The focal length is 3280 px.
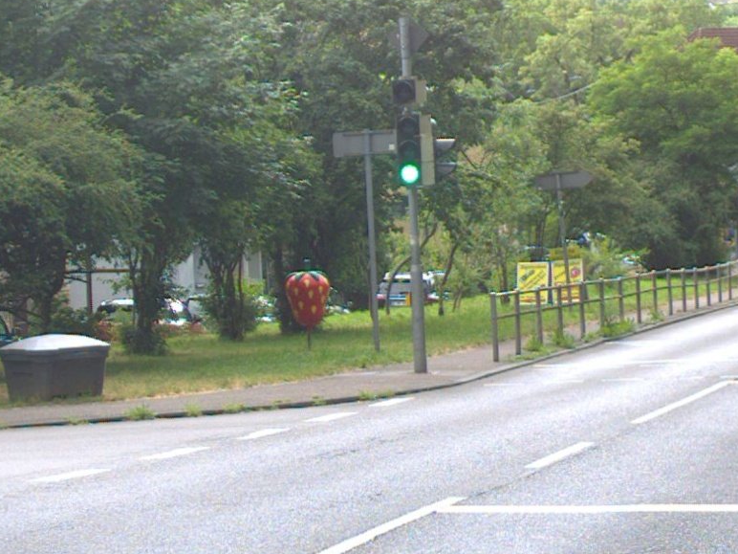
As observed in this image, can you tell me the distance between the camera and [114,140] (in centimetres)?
4032

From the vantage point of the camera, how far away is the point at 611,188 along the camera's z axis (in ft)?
235

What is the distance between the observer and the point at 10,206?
38060 mm

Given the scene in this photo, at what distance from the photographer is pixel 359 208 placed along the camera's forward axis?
54.1 meters

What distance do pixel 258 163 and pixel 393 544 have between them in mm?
27205

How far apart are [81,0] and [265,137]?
313cm

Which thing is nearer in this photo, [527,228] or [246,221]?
[246,221]

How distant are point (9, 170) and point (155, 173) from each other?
5606 mm

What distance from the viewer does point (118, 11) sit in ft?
142

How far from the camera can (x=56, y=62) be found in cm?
4395

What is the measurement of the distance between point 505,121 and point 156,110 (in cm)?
1358

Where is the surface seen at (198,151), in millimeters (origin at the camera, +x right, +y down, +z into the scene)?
(-2266, -1649, 43489)

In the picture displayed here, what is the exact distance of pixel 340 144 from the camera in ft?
177

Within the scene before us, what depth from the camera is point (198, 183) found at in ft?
142

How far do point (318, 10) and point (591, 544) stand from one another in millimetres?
36606

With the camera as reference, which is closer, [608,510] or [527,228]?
[608,510]

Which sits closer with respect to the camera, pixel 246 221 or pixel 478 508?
pixel 478 508

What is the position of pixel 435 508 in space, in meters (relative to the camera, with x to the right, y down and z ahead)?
(0.43, 1.48, 21.15)

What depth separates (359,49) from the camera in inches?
2158

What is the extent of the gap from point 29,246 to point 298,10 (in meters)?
14.2

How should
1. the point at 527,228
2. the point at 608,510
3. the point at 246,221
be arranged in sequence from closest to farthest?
the point at 608,510 → the point at 246,221 → the point at 527,228

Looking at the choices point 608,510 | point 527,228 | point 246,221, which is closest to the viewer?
point 608,510

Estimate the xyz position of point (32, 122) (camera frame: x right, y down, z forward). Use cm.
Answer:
(-414, -188, 4033)
